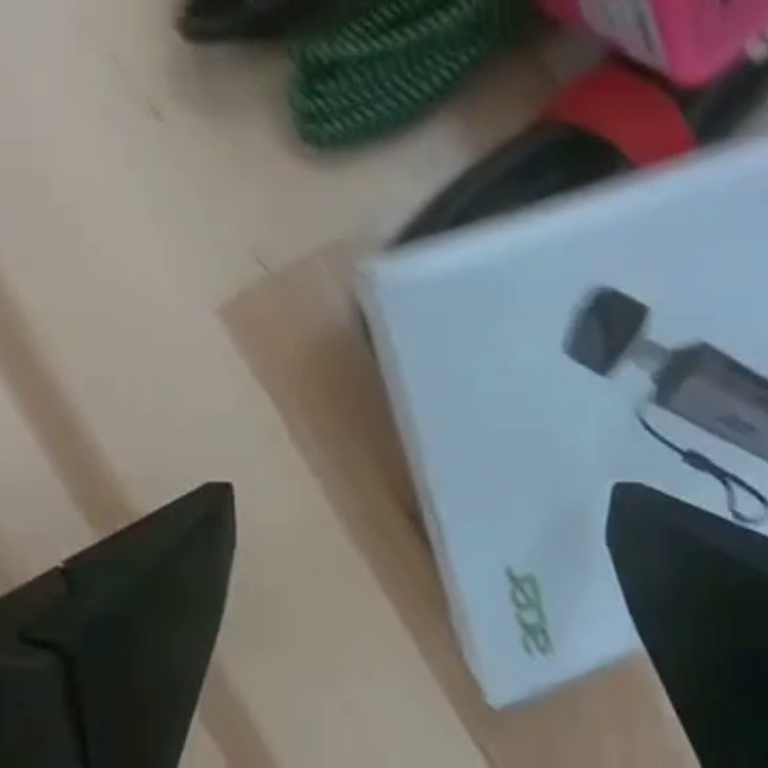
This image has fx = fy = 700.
gripper to the red strap move?? left right up down fwd back
Report lengths in cm.
=> 3.7 cm right, 6.0 cm up, 4.5 cm forward.
